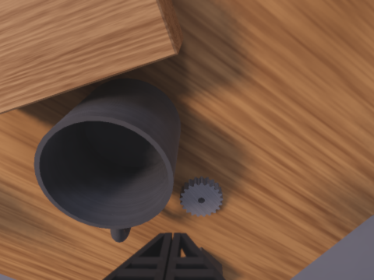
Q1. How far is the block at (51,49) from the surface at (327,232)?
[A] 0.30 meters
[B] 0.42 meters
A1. [A] 0.30 meters

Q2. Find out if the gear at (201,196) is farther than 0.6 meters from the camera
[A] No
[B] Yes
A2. [A] No

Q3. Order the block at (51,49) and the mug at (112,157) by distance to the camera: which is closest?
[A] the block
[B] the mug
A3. [A] the block

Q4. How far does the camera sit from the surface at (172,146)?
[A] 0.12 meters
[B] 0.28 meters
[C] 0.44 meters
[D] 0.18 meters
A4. [D] 0.18 meters

